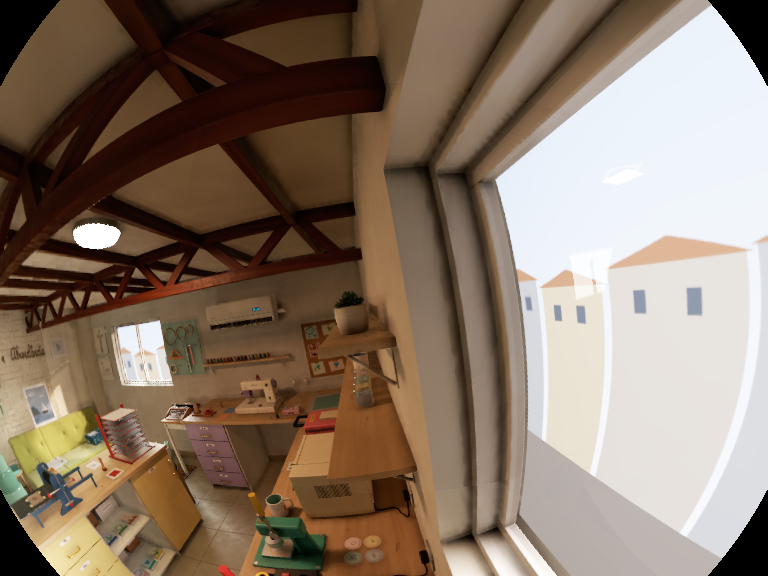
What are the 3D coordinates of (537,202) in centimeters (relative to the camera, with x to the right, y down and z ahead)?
(152.2, -84.8, 218.8)

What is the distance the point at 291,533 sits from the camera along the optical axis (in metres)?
0.55

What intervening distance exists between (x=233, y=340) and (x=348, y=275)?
57.76 inches

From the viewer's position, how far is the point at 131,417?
1103 millimetres

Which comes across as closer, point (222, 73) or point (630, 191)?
point (222, 73)

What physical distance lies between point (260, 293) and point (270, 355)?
0.66m

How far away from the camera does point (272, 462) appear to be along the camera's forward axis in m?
2.41

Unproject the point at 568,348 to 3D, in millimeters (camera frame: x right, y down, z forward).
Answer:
(1775, 582, 2033)

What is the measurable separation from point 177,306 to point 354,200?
104.46 inches

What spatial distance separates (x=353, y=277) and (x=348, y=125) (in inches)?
78.68

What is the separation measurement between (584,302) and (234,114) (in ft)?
8.13

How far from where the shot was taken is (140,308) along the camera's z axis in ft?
7.70

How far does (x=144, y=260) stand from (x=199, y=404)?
1.92m

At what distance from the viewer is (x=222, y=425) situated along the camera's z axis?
181.7 cm

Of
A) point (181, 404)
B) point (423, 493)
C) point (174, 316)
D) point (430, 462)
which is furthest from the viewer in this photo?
point (174, 316)

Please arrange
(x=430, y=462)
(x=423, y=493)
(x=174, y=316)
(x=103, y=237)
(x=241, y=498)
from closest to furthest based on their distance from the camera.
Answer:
(x=430, y=462) → (x=423, y=493) → (x=103, y=237) → (x=241, y=498) → (x=174, y=316)

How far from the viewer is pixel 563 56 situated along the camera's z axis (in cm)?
9.5

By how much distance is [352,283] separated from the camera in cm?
264.1

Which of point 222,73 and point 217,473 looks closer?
point 222,73

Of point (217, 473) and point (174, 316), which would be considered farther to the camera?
point (174, 316)

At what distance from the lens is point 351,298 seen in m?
0.61

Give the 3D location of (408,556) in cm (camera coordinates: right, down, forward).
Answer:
(8.3, 91.3, 54.8)

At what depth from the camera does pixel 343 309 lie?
591 millimetres
